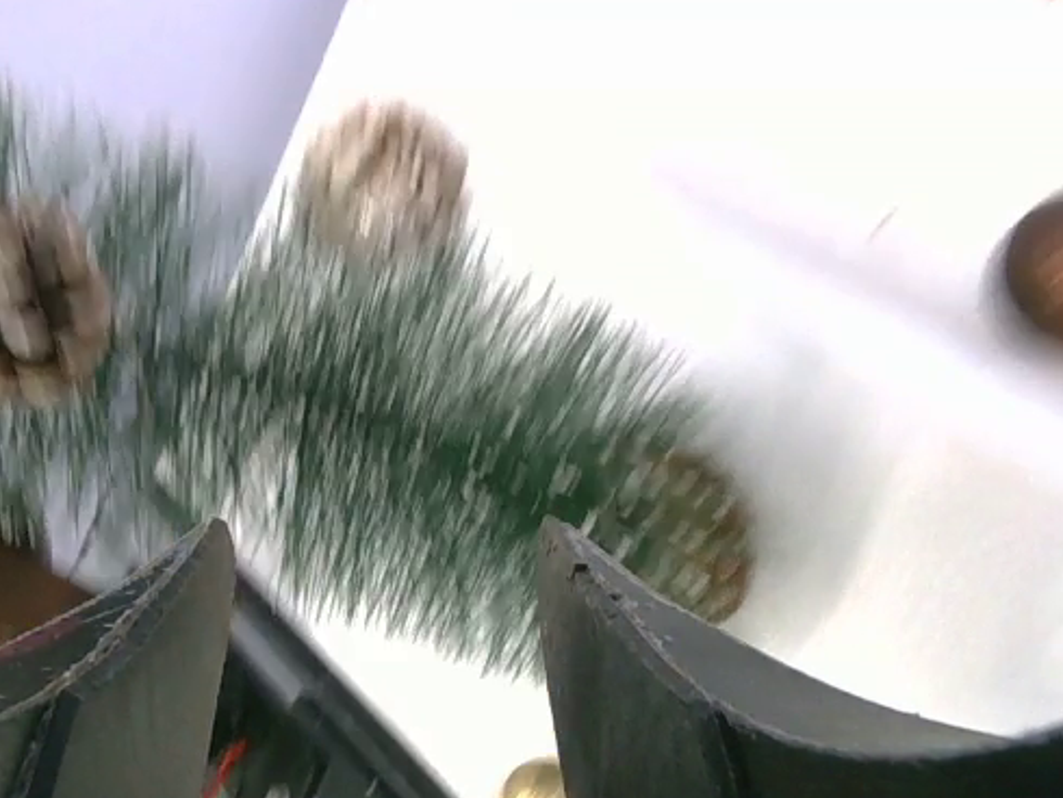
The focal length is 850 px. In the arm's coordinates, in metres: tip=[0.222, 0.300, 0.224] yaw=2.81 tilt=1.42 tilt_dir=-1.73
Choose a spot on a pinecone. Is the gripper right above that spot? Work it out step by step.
Pinecone: pixel (1, 300)
Spot straight below the gripper: (848, 683)
Error right in the image ≈ -0.036 m
Error up in the image ≈ 0.039 m
Image right, in the arm's axes = (cos(yaw), sin(yaw)) = (cos(2.81), sin(2.81)) = (-0.946, 0.326)
Image up, in the arm's axes = (-sin(yaw), cos(yaw)) = (-0.326, -0.946)
Move = error right · image right + error up · image up = -0.036 · (-0.946, 0.326) + 0.039 · (-0.326, -0.946) = (0.021, -0.049) m
New position = tip + move = (0.222, 0.300) + (0.021, -0.049) = (0.243, 0.251) m
Length of the move = √(0.021² + (-0.049)²) = 0.053 m
Lined up (within 0.02 m)? 0.053 ≥ 0.02, so no
